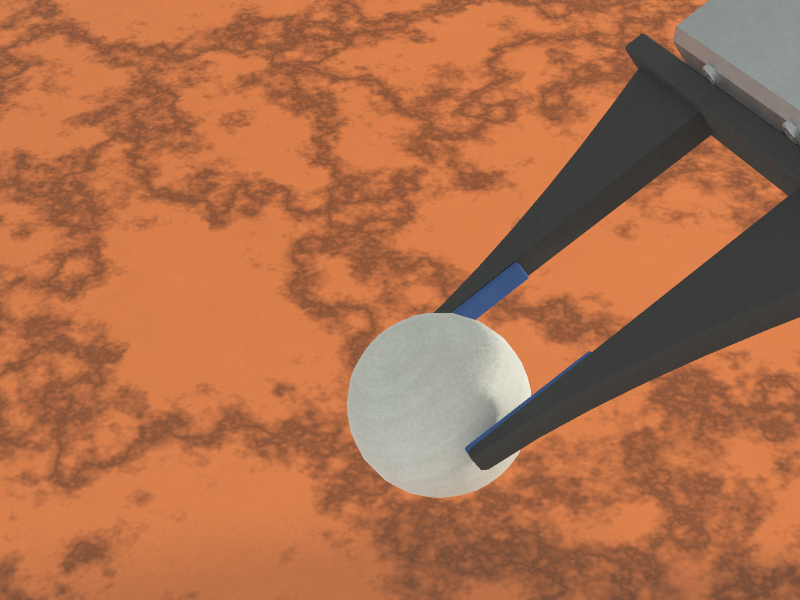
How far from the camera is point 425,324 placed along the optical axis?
317 millimetres

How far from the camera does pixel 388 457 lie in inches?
12.29

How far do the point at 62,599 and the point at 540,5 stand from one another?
1.858 feet

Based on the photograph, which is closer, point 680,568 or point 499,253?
point 499,253

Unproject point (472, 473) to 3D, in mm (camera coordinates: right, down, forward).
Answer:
(15, 36, 312)

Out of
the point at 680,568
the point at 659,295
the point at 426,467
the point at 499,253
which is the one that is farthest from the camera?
the point at 659,295

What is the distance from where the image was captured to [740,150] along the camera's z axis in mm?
327

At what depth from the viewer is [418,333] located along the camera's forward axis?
0.314 metres

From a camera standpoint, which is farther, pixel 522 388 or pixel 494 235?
pixel 494 235

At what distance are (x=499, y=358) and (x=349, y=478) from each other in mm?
393

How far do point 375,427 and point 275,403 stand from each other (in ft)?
1.411

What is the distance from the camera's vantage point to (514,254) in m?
0.341

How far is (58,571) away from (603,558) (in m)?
0.238

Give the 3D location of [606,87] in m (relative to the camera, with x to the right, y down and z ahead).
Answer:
(0.131, -0.135, 0.955)

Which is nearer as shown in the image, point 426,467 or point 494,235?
point 426,467

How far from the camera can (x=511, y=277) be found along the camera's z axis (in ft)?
1.115

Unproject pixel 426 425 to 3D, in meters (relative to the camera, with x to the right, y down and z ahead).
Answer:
(0.005, 0.025, 0.306)

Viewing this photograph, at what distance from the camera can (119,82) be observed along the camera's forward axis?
0.969 metres

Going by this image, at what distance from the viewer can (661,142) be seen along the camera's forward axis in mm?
337

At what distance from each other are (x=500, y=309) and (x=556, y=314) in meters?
0.029

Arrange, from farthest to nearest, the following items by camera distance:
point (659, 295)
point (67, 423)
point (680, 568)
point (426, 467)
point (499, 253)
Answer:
1. point (659, 295)
2. point (67, 423)
3. point (680, 568)
4. point (499, 253)
5. point (426, 467)

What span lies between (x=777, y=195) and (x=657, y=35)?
188 millimetres

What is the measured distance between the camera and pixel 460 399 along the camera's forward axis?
306 millimetres
